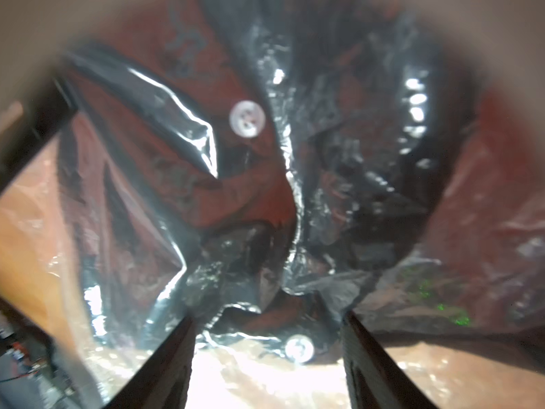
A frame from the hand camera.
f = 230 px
Quick one: depth of the point at (315, 355)? Answer: 13.3 centimeters
Depth of the point at (160, 366) from the viewer? Answer: 6.9 centimeters
Give me the depth of the point at (538, 364). Answer: 9.9 centimeters
What's the z-distance of the point at (40, 263) from the camera? Answer: 24.1 centimeters
distance from camera to the point at (433, 366)? Answer: 11.4 centimeters
The point at (538, 364) to the point at (160, 366), how far? Answer: 15.0 centimeters
I'm checking: the point at (346, 370) further than 6.3 centimeters from the camera? True or false? Answer: true
distance from the point at (40, 263) to the point at (315, 355)? Answer: 29.5 centimeters
